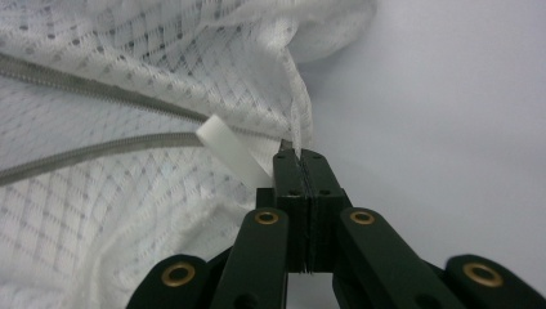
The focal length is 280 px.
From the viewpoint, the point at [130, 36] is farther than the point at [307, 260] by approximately three inches.
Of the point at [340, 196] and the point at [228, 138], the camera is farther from the point at [228, 138].
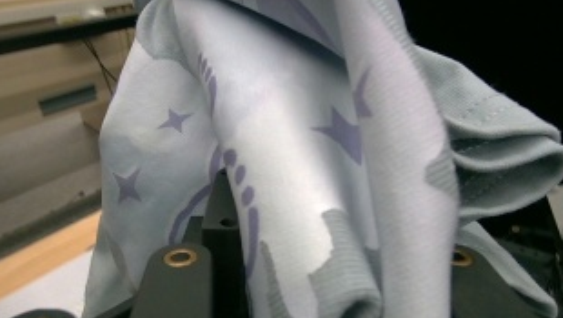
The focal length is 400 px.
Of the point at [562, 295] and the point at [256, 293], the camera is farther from the point at [562, 295].
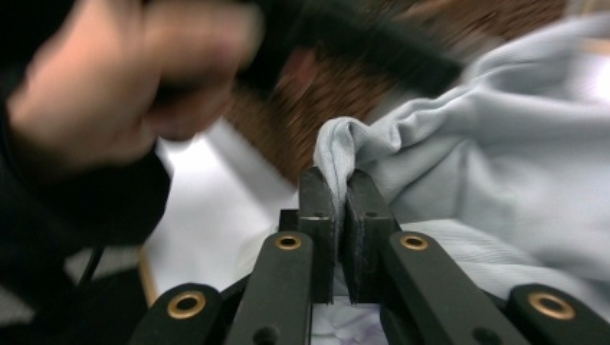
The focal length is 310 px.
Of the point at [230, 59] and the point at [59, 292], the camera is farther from the point at [59, 292].
